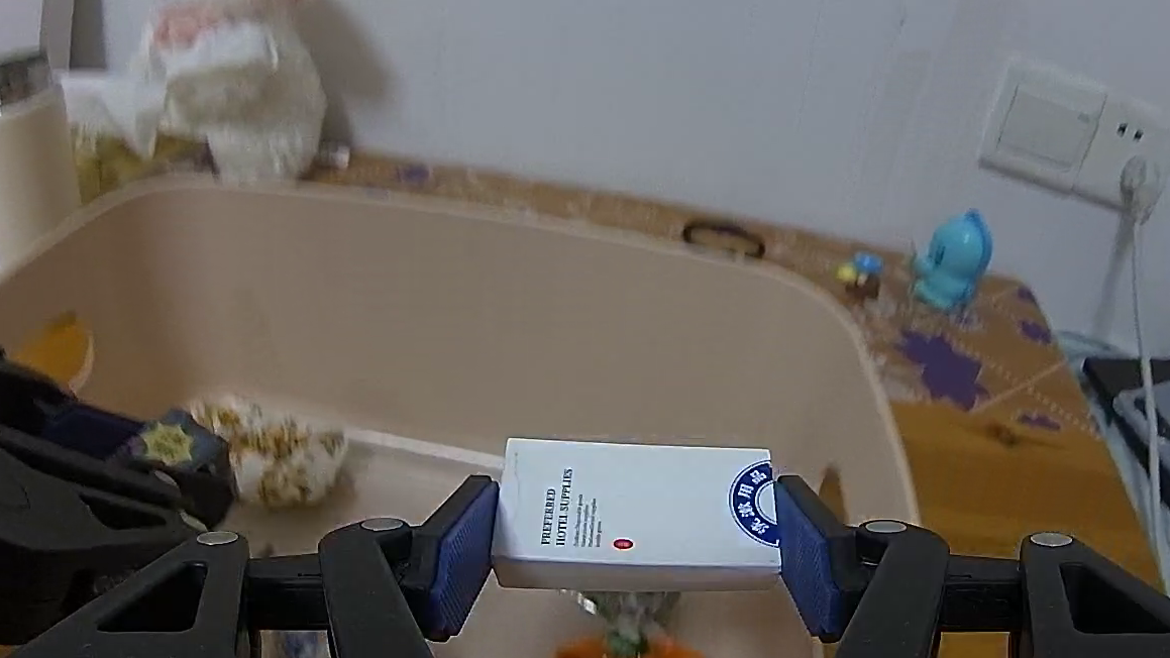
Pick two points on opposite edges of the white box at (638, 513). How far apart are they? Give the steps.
Actual span ≈ 2.7 cm
Edge pixels: (635, 589), (641, 445)
Span in pixels = √((641 - 635)² + (589 - 445)²) = 144 px
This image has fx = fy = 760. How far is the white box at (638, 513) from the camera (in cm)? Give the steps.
Distance = focal length × actual span / span in pixels = 760 × 2.7 / 144 = 14.2 cm
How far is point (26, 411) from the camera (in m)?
0.15
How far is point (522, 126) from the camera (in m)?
0.56
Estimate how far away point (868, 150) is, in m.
0.54
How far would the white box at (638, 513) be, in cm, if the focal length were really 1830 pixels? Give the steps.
Distance = focal length × actual span / span in pixels = 1830 × 2.7 / 144 = 34.3 cm
